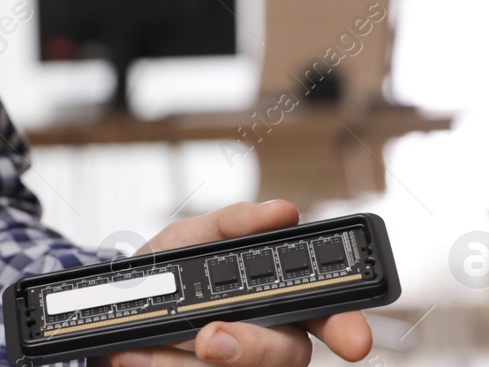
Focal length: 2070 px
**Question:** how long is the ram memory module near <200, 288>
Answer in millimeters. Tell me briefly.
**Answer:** Measured along its longest side, the ram memory module near <200, 288> is about 150 millimetres.

